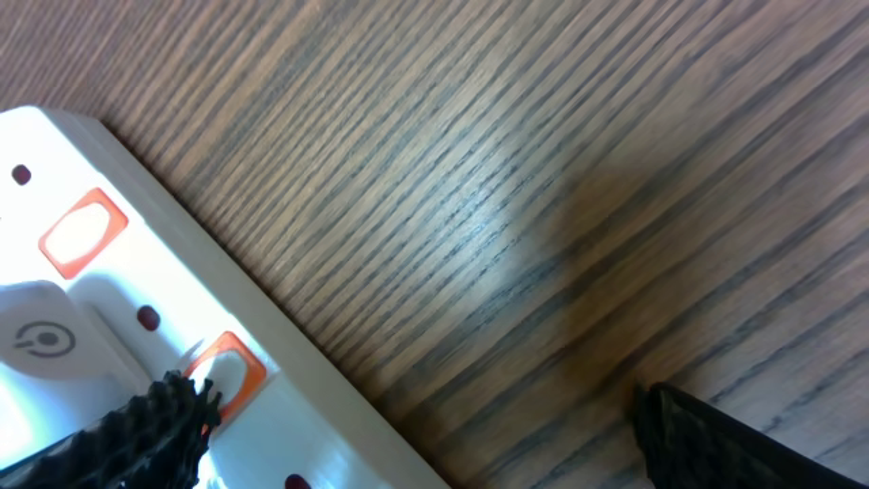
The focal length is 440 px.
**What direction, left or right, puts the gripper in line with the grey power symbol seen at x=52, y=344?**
Left, I think.

